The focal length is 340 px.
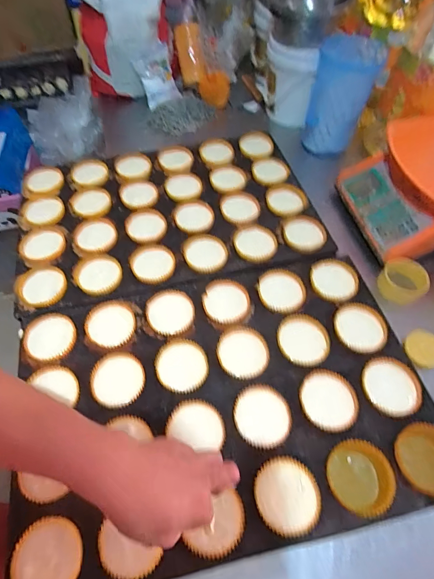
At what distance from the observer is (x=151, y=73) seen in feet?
2.887

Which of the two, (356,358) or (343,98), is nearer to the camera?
(356,358)

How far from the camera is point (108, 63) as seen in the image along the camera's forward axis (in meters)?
0.900

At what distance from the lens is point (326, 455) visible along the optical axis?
0.449 m

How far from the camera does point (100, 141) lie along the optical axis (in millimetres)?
1029

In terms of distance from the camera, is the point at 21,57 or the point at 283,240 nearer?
the point at 283,240

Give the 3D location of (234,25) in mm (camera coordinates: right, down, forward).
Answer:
(50, -766, 990)

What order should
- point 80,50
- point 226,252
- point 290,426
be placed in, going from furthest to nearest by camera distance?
point 80,50 > point 226,252 > point 290,426

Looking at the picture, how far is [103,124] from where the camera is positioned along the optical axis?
1005 mm

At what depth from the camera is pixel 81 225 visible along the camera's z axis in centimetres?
65.8

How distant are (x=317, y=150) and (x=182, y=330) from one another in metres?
0.591

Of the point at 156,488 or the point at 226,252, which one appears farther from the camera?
the point at 226,252

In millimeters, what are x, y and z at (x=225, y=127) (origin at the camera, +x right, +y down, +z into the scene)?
(24, -445, 938)

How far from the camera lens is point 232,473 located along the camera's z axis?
34.5 cm

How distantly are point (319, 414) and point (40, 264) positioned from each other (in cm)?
52.8

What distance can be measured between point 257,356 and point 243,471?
0.155m

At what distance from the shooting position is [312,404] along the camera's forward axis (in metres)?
0.481

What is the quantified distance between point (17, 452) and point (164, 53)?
0.939m

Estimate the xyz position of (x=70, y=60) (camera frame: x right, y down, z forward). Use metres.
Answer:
(-0.449, -0.700, 1.018)

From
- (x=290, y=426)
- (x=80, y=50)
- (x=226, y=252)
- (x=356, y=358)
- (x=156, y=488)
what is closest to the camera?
(x=156, y=488)

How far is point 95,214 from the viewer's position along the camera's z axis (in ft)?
2.242

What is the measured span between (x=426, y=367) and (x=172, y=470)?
1.466 feet

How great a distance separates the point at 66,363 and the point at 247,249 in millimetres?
366
